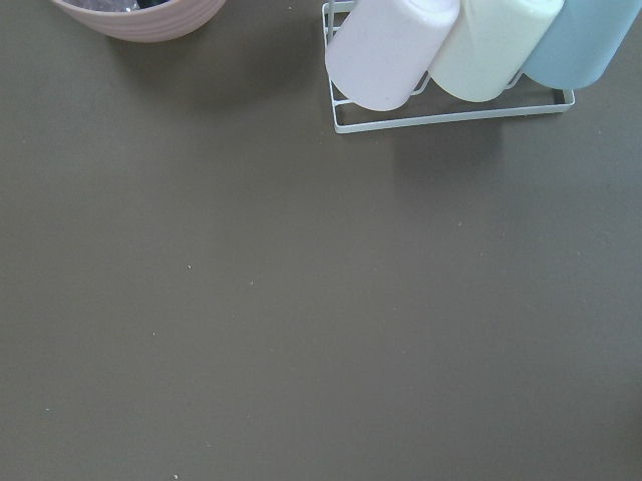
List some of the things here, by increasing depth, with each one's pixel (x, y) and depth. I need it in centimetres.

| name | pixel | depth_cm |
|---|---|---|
| light blue cup | [581, 43] | 32.7 |
| pink bowl | [174, 19] | 39.5 |
| white metal rack | [560, 101] | 45.4 |

